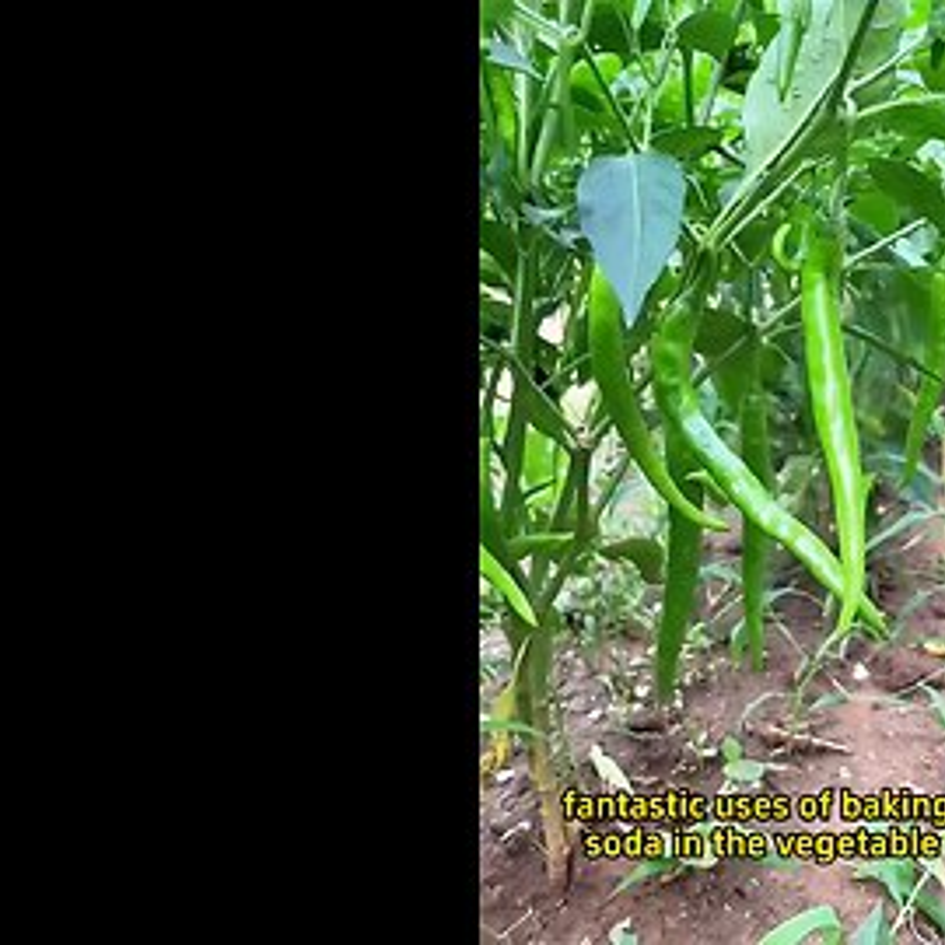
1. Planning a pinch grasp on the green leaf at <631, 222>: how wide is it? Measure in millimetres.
38 millimetres.
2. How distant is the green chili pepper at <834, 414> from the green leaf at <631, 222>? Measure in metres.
0.163 metres.
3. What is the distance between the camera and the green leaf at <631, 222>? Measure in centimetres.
76.6 centimetres.
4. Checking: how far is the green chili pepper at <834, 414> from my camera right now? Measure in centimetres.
89.1 centimetres.
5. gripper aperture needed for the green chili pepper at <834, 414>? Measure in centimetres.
1.7 centimetres.
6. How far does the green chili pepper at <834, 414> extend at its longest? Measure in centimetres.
17.2 centimetres.
